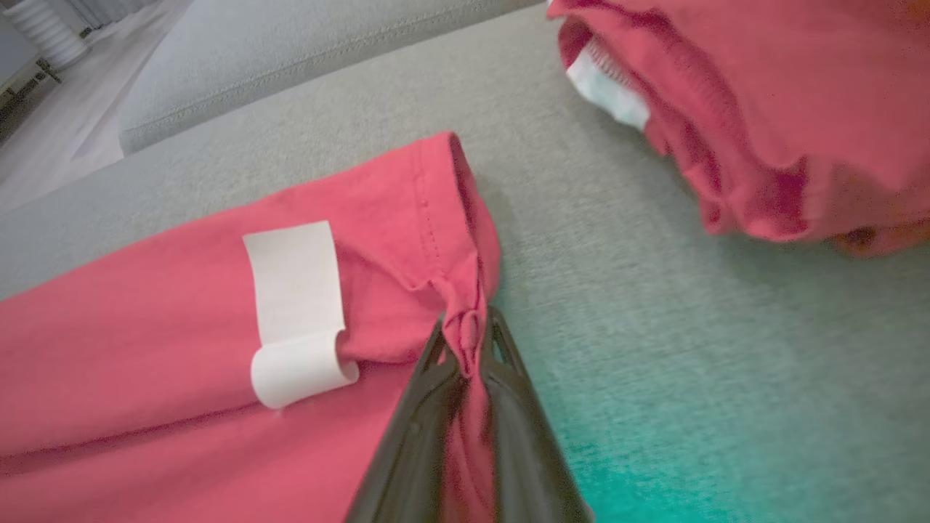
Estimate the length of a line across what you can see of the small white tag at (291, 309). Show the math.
True size ≈ 5.1 cm
Edge pixels: (277, 230), (308, 396)
Apparent size = √((308 − 277)² + (396 − 230)²) = 169 px
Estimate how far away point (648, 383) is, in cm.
9.4
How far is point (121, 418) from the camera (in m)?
0.108
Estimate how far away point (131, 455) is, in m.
0.107
